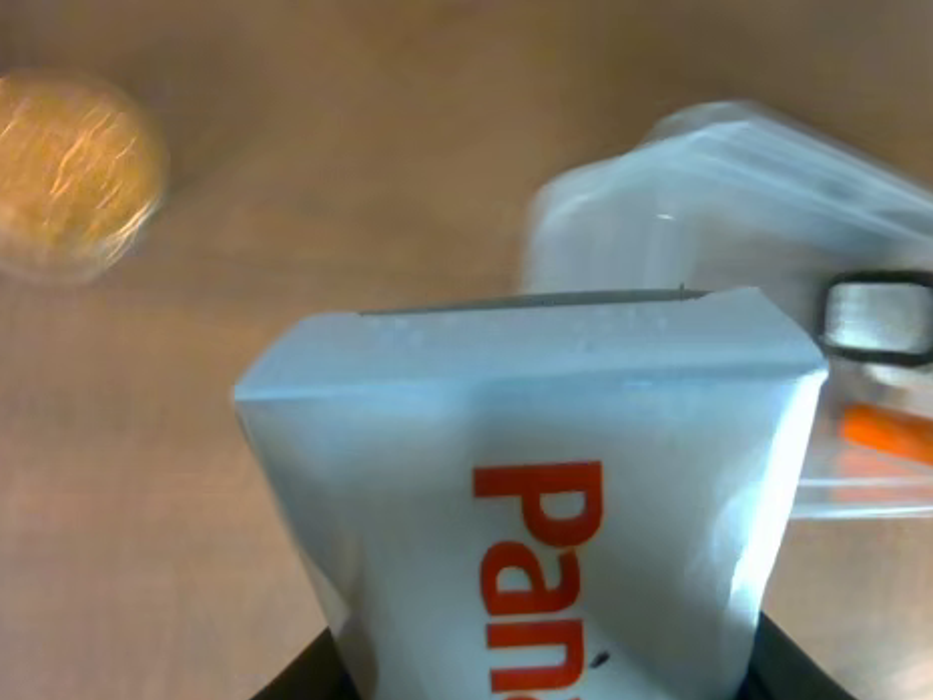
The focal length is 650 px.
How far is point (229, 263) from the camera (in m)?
0.222
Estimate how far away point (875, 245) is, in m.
0.398
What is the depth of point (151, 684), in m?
0.229
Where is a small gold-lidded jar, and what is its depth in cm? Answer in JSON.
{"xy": [59, 153], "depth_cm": 15.4}
